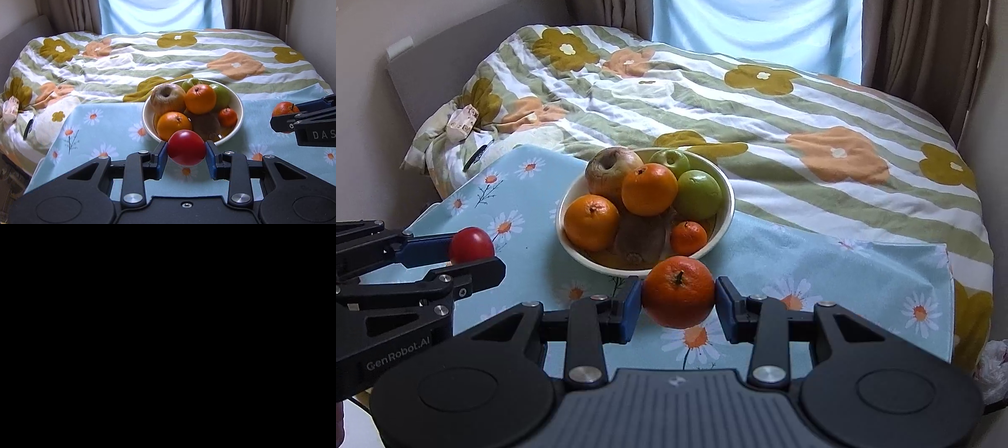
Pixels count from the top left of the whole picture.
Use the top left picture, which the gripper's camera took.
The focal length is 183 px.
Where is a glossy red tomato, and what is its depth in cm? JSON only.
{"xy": [186, 148], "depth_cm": 13.6}
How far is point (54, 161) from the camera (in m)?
0.292
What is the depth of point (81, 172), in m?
0.081
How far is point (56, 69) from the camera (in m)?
0.929
